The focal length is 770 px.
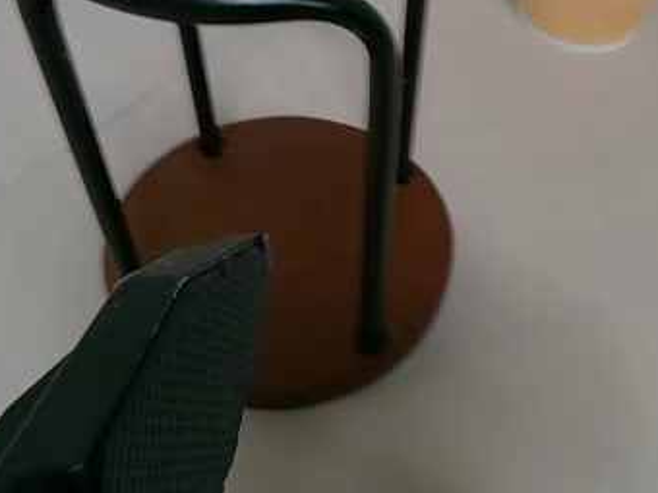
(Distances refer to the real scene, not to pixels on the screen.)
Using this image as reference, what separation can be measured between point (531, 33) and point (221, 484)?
0.902 feet

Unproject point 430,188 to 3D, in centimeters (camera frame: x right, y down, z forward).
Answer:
(3.5, -2.0, 25.8)

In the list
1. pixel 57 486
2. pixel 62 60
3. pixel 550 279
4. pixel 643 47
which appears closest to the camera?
pixel 57 486

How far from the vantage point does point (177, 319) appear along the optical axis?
0.077 m

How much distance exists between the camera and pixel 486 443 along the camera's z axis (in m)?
0.211

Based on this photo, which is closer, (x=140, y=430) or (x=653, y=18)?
(x=140, y=430)

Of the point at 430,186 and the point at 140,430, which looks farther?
the point at 430,186

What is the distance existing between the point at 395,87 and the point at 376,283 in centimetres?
6.5

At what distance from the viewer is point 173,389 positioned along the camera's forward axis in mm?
76

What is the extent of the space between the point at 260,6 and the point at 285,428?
0.133 metres

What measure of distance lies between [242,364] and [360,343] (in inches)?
4.83

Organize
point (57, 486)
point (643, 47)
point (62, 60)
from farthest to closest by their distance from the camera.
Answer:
point (643, 47) → point (62, 60) → point (57, 486)

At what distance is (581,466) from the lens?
20.4 centimetres

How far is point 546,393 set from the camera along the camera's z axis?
218 millimetres

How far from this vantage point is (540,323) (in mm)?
232

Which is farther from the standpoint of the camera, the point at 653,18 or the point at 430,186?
the point at 653,18

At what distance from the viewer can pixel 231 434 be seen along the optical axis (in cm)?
9.3

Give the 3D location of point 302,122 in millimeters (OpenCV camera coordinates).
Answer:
(-9, -45, 279)

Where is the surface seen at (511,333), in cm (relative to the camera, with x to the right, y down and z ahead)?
(5.6, 2.7, 23.0)

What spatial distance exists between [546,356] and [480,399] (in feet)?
0.081

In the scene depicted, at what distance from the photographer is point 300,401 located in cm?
21.8

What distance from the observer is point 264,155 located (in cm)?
27.0

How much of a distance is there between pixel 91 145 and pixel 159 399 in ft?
0.355
